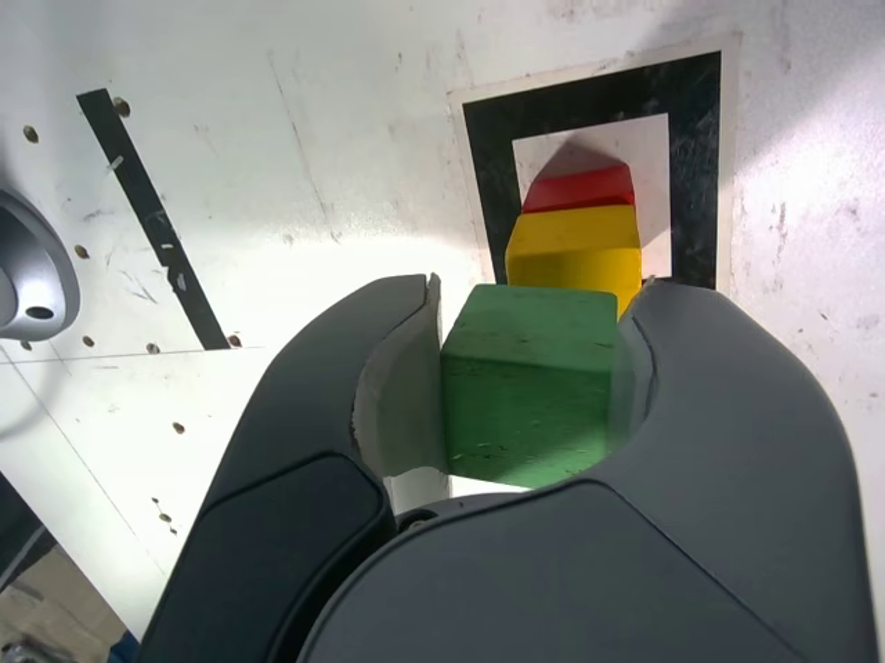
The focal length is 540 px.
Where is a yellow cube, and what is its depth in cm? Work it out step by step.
Location: (582, 249)
Opposite edges: (506, 260), (640, 260)
Apparent size = 640 - 506 = 134 px
Physical size ≈ 4.0 cm
Distance from the camera = focal length × physical size / apparent size = 540 × 4.0 / 134 = 16.1 cm
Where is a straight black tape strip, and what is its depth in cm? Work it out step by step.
Location: (97, 104)
Opposite edges: (90, 92), (218, 348)
Apparent size = √((218 - 90)² + (348 - 92)²) = 286 px
Physical size ≈ 14.9 cm
Distance from the camera = focal length × physical size / apparent size = 540 × 14.9 / 286 = 28.1 cm
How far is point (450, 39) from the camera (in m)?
0.213
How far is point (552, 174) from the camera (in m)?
0.230
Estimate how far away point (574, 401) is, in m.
0.108
